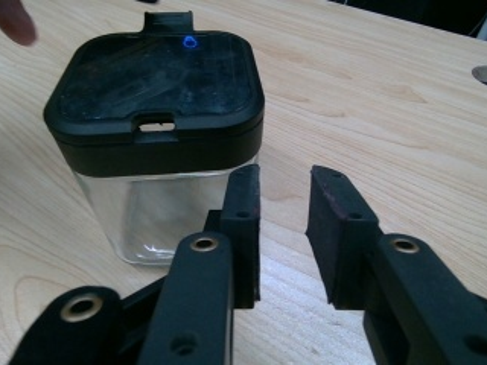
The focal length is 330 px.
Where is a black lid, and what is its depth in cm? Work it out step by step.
Location: (169, 75)
Opposite edges: (49, 100), (260, 87)
Size in the image = sqrt((260 - 49)^2 + (100 - 87)^2) = 211 px
Real size ≈ 7.1 cm
Distance = focal length * real size / size in the image = 330 * 7.1 / 211 = 11.1 cm
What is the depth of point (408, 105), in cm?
27.3
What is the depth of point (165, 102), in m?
0.109
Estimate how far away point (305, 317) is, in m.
0.149
